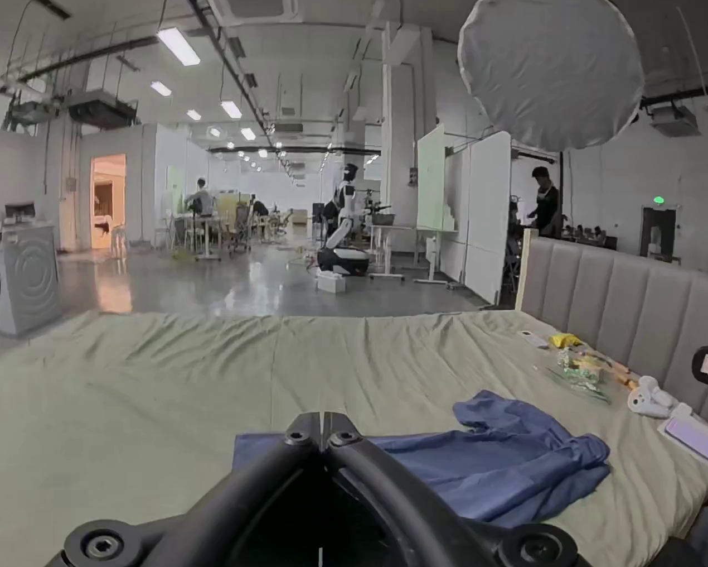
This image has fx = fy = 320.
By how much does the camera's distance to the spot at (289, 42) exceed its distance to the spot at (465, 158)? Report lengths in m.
approx. 2.17 meters
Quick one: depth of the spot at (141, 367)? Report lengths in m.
approx. 0.68 meters
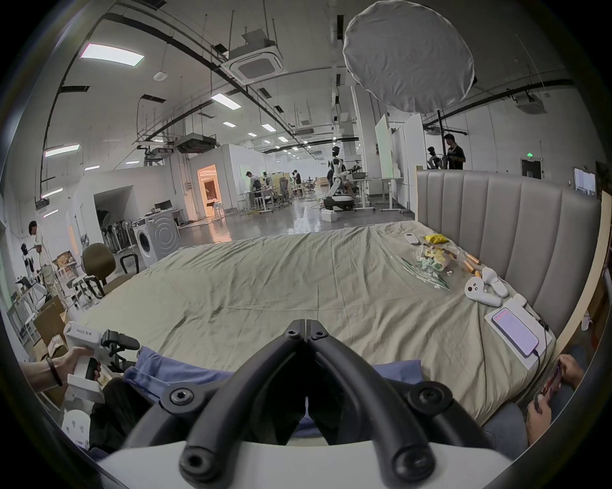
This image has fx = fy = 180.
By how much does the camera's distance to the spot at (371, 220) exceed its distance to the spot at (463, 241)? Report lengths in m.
approx. 2.48 meters
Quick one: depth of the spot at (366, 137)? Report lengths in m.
approx. 4.96 meters
